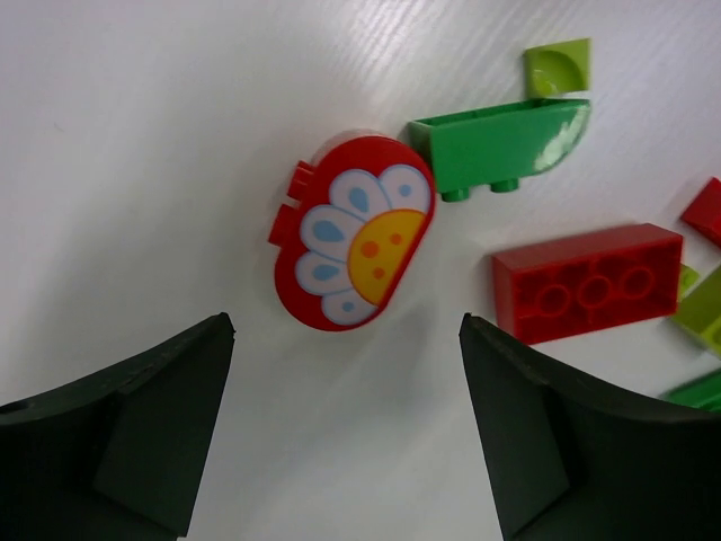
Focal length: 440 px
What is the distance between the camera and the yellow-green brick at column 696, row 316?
Around 18.2 cm.
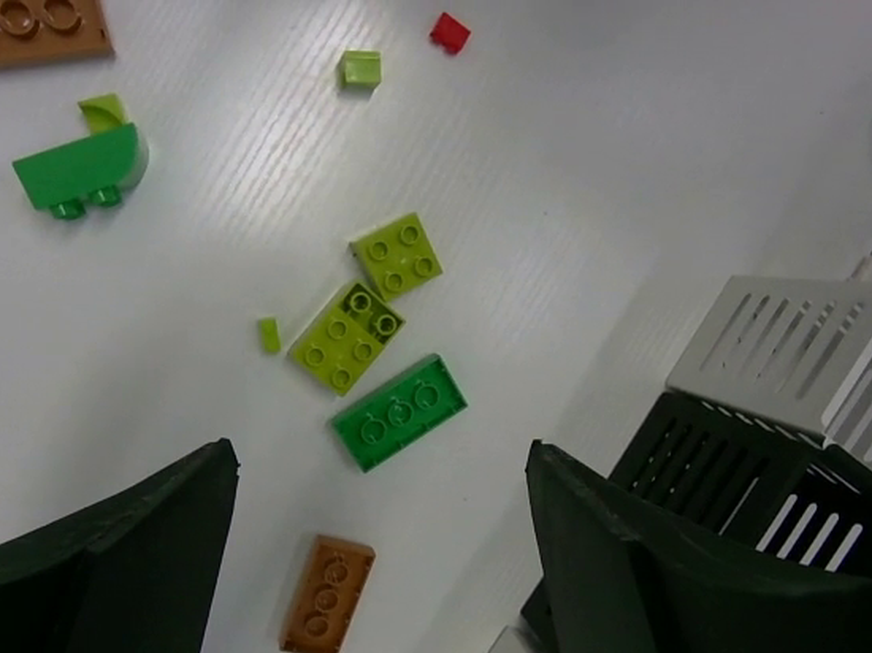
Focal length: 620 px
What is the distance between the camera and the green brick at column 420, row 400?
Around 31.7 cm.
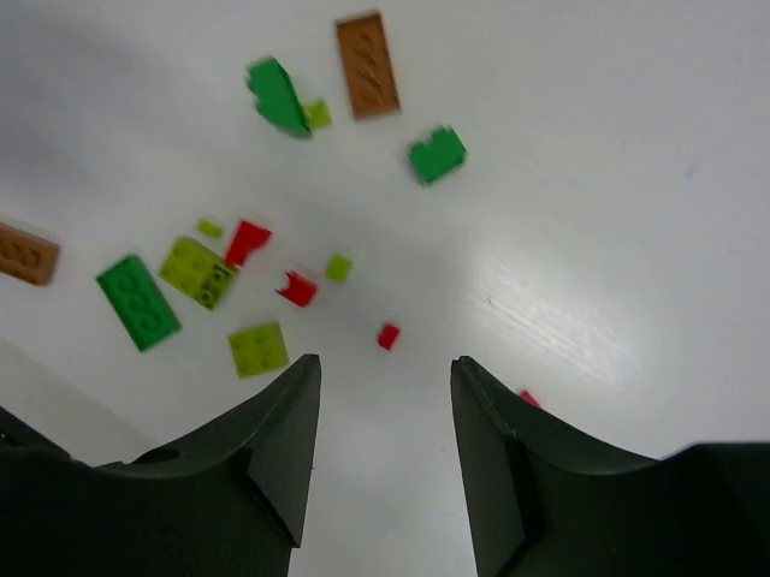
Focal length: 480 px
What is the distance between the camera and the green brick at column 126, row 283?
Around 33.7 cm.
